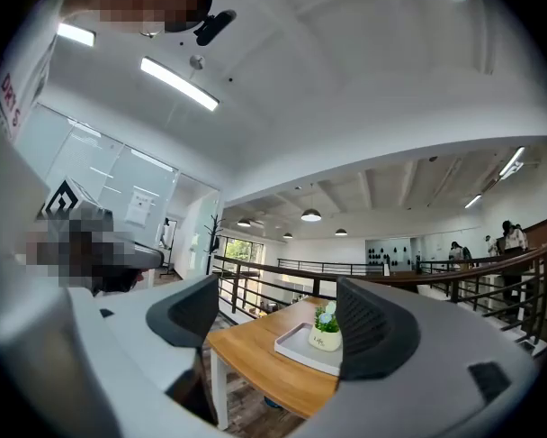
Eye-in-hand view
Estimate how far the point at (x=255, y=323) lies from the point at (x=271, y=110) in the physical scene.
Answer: Estimated: 3.05 m.
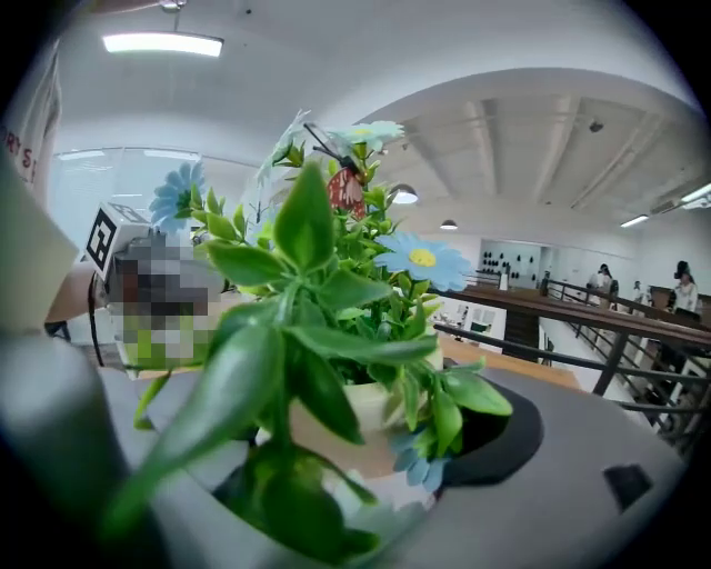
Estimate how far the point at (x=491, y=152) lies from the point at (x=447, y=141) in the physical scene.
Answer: Estimated: 1.11 m.
